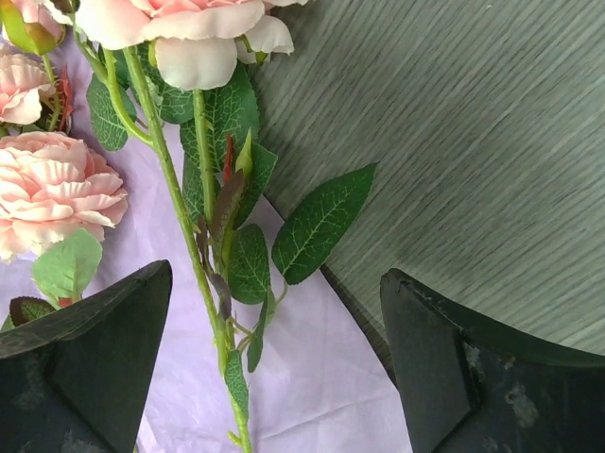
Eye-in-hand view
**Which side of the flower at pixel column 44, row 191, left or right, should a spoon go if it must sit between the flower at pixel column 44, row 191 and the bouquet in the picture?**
right

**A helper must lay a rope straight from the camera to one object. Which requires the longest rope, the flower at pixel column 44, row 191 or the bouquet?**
the flower

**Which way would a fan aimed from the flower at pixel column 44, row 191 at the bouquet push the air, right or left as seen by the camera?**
right

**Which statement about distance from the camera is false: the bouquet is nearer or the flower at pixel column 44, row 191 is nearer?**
the flower is nearer

